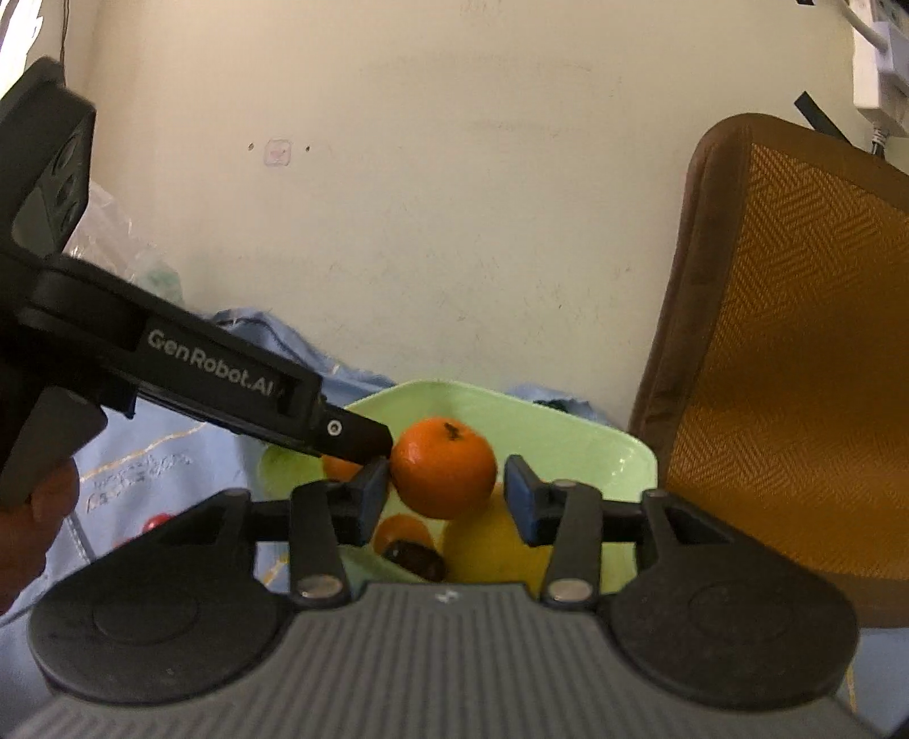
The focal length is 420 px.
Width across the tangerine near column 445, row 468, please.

4 centimeters.

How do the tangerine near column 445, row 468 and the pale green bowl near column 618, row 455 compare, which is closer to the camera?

The tangerine.

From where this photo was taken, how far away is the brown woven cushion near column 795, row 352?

21 centimeters.

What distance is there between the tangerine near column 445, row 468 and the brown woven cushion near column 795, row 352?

25 centimeters.

